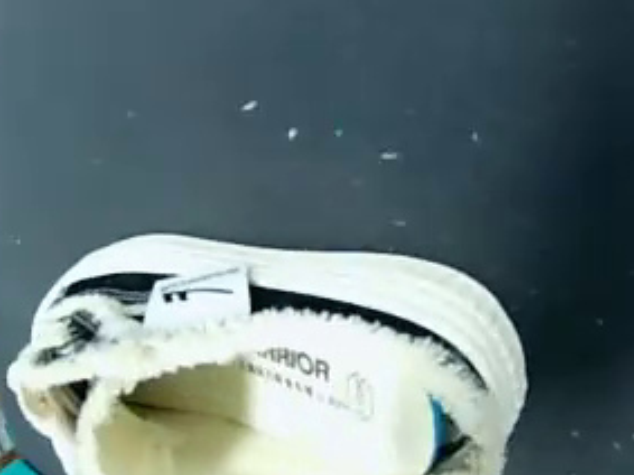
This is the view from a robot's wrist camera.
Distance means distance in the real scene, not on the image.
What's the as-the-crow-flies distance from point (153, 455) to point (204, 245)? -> That's roughly 92 millimetres.
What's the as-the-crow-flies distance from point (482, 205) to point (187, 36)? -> That's roughly 142 millimetres.
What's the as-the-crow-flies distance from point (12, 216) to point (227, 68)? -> That's roughly 253 millimetres.
